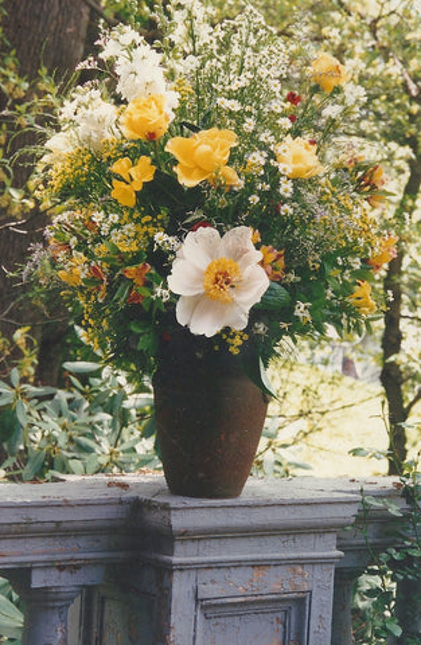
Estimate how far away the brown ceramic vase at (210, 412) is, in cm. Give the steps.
Edge pixels: (185, 328), (185, 496)
Actual size ≈ 23.1 cm
Size in pixels = 496 - 328 = 168 px
Focal length ≈ 1550 px
Distance = focal length * actual size / size in pixels = 1550 * 23.1 / 168 = 213.1 cm
